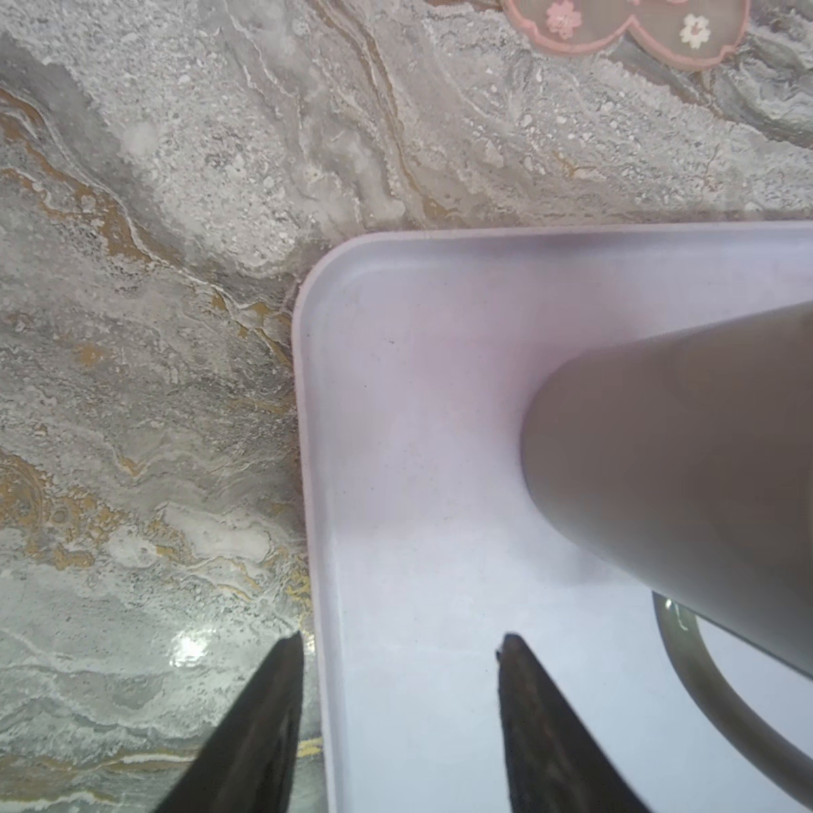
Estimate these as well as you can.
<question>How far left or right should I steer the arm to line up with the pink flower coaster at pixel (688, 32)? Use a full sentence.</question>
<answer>Lining my fingers up with the pink flower coaster at pixel (688, 32) takes a sideways move of 13.0 cm right.</answer>
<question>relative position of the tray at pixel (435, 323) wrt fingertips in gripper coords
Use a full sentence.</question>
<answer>The hand-frame displacement from the fingertips to the tray at pixel (435, 323) is 1.6 cm right, 3.2 cm up and 11.1 cm forward.</answer>
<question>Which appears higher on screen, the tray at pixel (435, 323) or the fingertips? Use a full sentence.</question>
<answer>The tray at pixel (435, 323) is higher in the photo.</answer>
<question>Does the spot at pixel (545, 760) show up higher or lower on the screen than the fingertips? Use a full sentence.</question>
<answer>In the photo, the spot at pixel (545, 760) appears lower than the fingertips.</answer>
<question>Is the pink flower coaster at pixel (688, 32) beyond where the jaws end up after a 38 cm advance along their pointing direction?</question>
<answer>no</answer>
